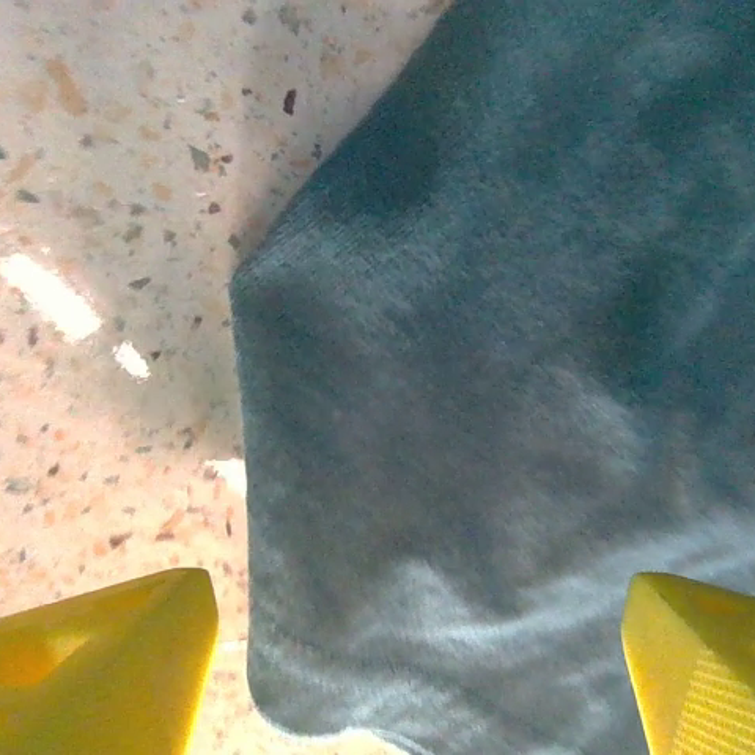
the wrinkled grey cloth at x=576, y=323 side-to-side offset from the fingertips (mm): right 27
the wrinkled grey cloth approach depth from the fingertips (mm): 33
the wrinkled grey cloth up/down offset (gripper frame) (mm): up 32
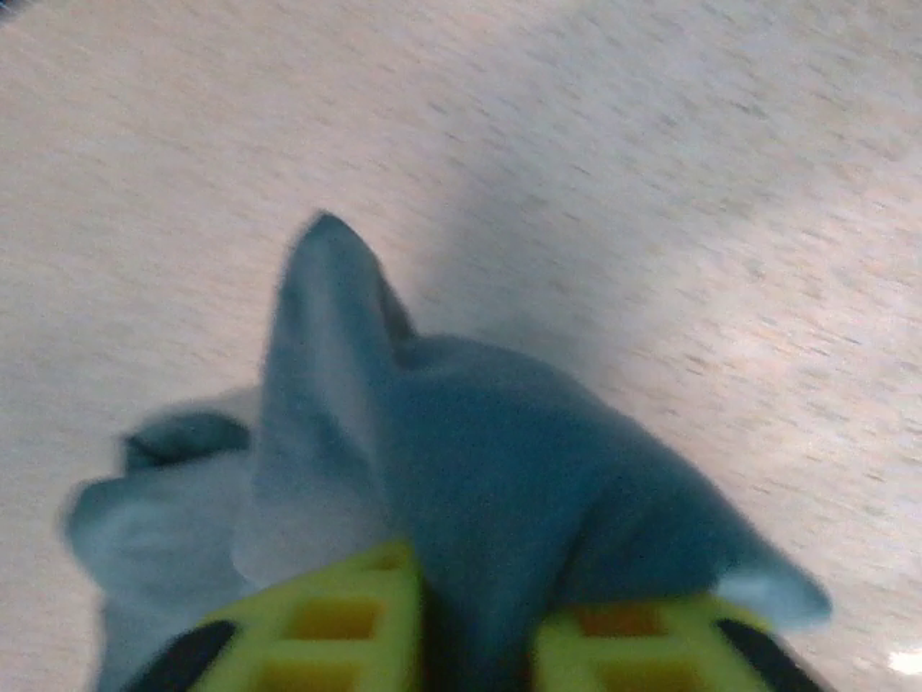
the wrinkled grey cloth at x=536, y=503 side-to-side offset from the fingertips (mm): right 9
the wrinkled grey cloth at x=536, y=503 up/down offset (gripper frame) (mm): up 20
